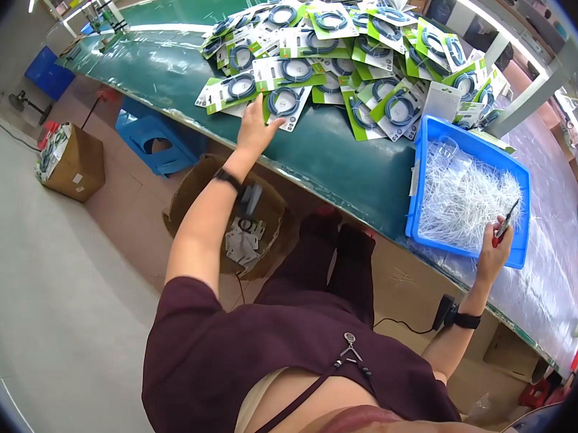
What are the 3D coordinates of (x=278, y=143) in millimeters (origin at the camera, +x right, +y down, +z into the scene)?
(-24, -173, 513)

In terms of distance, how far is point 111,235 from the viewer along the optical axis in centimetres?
118.6

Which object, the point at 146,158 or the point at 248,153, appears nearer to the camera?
the point at 248,153

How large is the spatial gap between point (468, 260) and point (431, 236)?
0.148 meters

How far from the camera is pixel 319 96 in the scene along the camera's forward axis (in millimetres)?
513

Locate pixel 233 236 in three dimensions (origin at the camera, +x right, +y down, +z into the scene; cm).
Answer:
(-28.9, 10.3, 113.5)

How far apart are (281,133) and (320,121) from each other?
10.4 centimetres

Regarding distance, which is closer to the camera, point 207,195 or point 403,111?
point 207,195

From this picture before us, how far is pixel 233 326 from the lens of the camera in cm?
20.8

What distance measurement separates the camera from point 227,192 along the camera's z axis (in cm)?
39.3

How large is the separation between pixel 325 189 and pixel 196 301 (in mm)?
354

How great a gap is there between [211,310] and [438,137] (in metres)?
0.591

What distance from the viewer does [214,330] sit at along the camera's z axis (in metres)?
0.194

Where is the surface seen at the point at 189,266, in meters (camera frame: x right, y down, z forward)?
(-0.145, 0.074, 0.298)

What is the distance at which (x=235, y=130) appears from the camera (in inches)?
20.70

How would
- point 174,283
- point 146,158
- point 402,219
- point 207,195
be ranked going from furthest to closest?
point 146,158, point 402,219, point 207,195, point 174,283

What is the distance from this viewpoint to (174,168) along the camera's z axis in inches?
45.30

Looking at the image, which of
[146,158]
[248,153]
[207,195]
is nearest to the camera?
[207,195]

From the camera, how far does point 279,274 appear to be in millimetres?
659

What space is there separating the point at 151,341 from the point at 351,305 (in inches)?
18.91

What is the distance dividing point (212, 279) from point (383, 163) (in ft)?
1.468

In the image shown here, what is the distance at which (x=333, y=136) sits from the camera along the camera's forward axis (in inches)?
20.15

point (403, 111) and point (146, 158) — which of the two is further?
point (146, 158)
